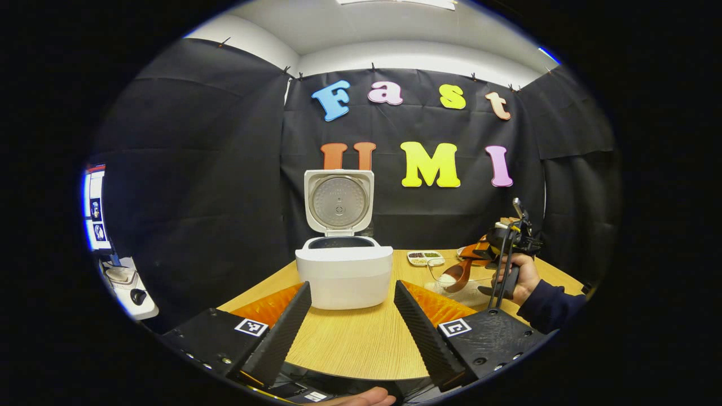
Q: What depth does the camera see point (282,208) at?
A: 980 mm
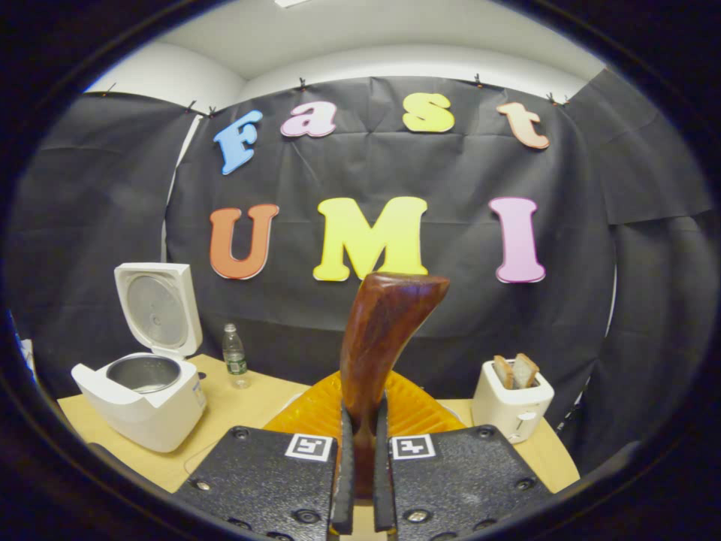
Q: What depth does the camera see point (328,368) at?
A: 744 mm
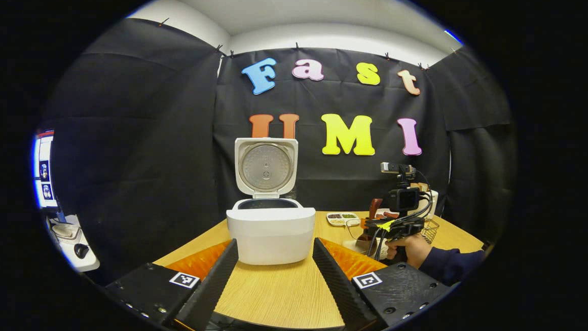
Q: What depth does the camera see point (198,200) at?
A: 816 mm
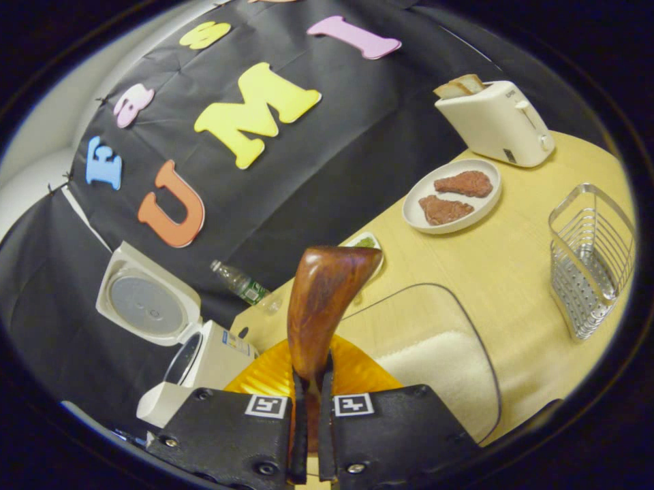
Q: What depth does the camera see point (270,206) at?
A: 644 mm
